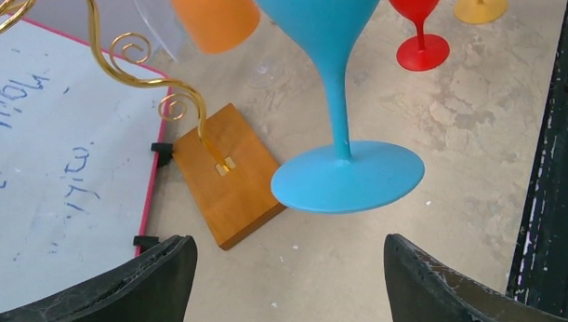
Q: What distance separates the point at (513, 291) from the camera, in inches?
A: around 14in
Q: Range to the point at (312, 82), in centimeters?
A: around 63cm
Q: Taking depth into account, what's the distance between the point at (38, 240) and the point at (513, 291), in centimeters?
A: around 52cm
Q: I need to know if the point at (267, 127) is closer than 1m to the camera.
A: yes
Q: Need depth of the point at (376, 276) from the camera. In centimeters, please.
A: around 42cm
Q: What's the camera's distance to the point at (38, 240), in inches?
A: around 19in
